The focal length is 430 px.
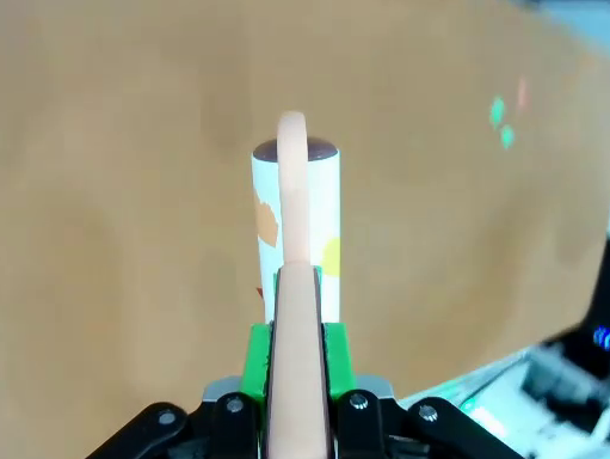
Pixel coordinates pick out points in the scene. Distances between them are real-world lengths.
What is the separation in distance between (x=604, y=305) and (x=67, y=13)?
1976mm

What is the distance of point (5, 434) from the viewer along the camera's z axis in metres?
0.345

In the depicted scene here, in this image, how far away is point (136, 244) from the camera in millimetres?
368

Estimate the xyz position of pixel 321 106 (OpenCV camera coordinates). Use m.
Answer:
(0.017, -0.120, 0.415)

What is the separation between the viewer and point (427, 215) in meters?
0.514

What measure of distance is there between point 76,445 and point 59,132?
32.8 cm

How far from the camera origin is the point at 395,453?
0.326 feet

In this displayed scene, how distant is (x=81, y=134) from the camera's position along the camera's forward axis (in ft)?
1.062

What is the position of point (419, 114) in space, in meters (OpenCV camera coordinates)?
(0.130, -0.131, 0.469)

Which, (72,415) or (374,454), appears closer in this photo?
(374,454)

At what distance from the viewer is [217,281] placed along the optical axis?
414 mm

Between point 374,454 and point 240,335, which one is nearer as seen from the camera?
point 374,454

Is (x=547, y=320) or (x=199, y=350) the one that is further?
(x=547, y=320)

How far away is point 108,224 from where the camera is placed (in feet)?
1.157

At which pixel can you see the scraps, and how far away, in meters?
(499,114), 0.529 meters

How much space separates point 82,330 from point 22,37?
0.882ft

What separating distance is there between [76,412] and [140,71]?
342mm

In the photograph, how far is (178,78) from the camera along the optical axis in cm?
34.8
